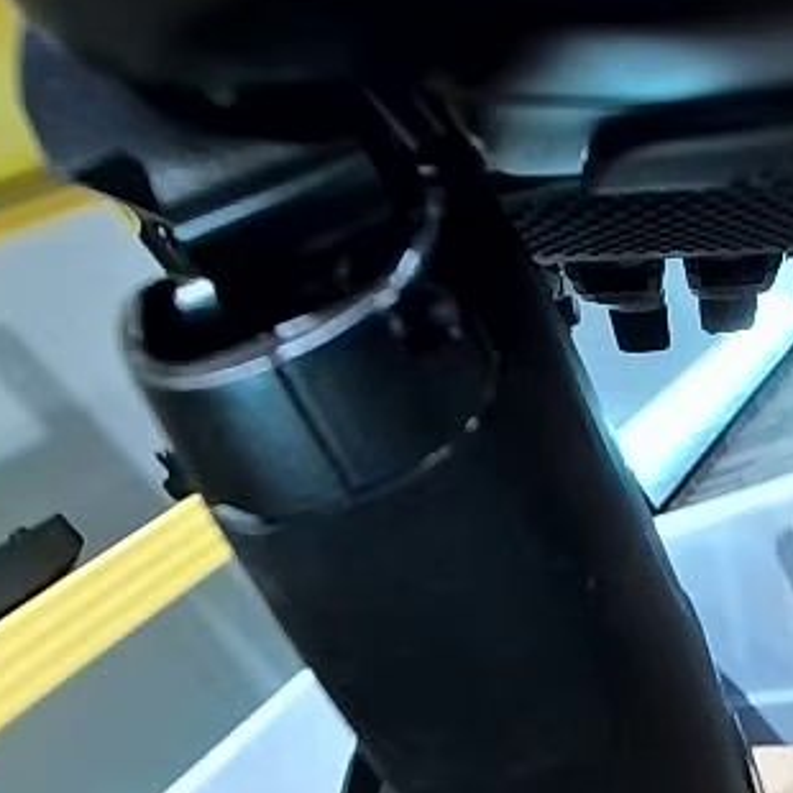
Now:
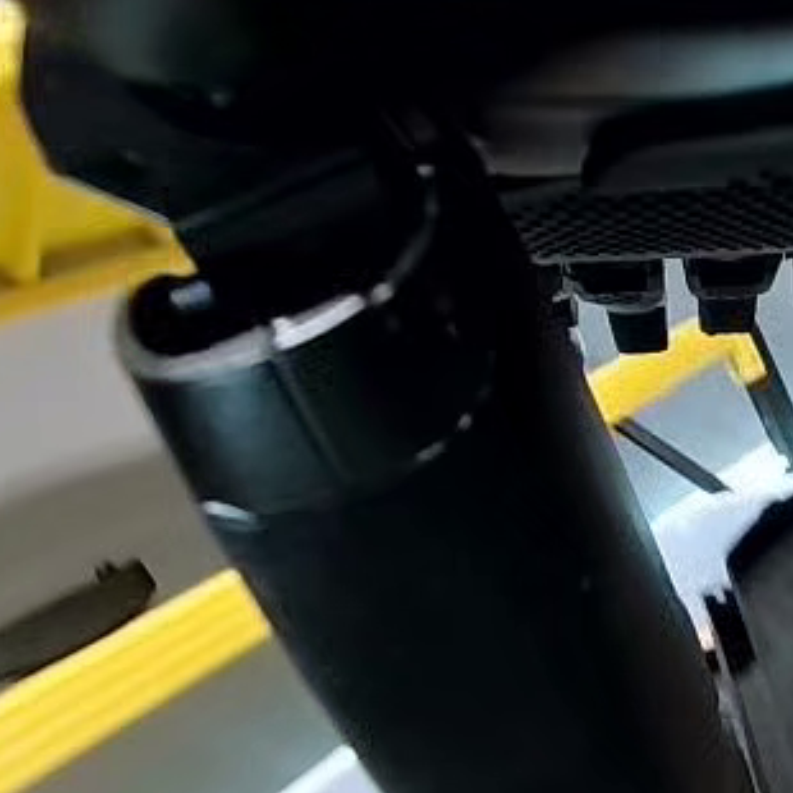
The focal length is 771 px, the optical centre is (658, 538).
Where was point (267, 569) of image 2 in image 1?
on the gripper
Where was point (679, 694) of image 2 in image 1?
on the gripper
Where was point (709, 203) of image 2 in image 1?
on the gripper
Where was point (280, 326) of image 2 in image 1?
on the gripper
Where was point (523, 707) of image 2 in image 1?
on the gripper
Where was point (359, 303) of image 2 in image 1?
on the gripper
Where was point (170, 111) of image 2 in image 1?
on the gripper
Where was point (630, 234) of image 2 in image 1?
on the gripper
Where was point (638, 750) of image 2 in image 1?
on the gripper
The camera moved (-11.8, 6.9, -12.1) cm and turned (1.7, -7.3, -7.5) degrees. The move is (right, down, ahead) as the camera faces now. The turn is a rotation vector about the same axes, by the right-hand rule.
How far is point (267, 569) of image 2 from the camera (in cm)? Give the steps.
Match in image 1: it moves with the camera, so can't triangulate
Depth by eye ≈ 5.7 cm
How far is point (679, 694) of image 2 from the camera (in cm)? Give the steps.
Match in image 1: it moves with the camera, so can't triangulate
Depth by eye ≈ 7.3 cm
